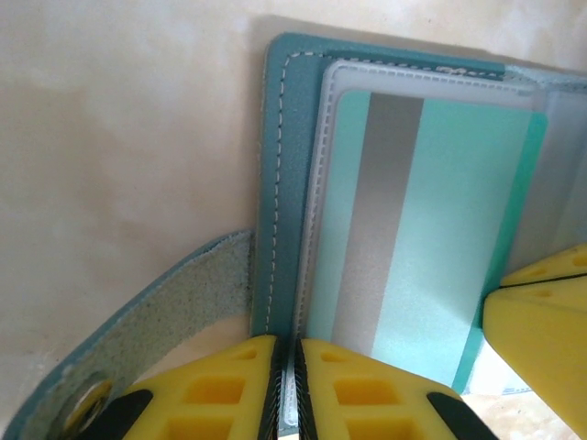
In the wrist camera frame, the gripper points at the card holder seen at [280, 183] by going up.
